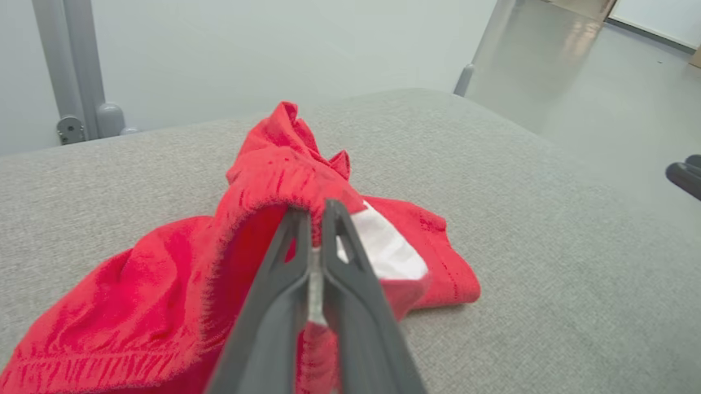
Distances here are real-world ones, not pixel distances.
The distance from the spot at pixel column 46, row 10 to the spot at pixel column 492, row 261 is 0.604 metres.
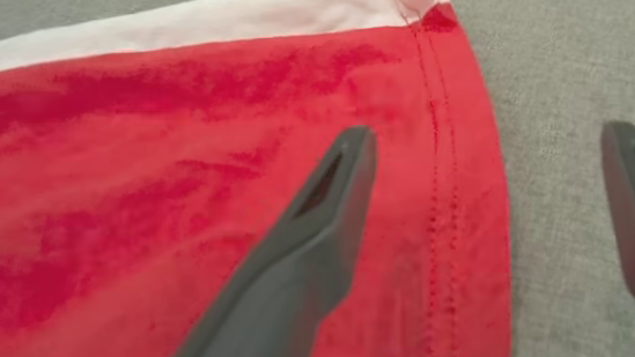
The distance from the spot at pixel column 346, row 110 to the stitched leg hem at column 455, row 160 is 0.045 metres.
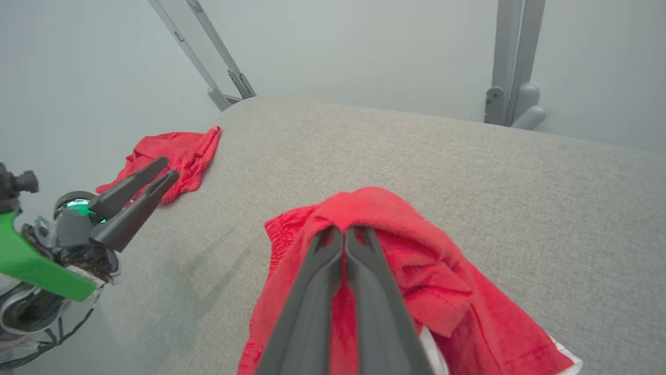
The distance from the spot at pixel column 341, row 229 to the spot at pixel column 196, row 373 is 0.311 metres.
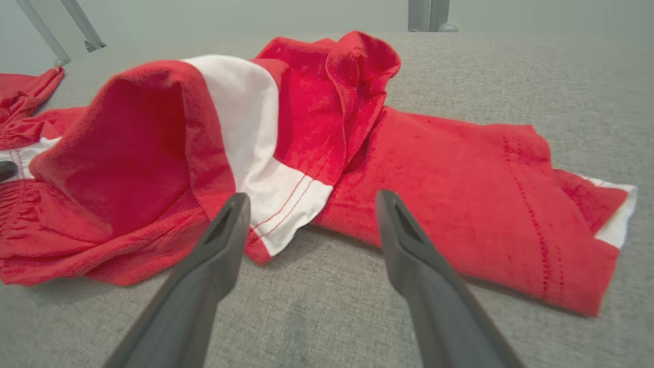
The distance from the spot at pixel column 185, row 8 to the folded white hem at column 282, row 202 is 0.827 metres.
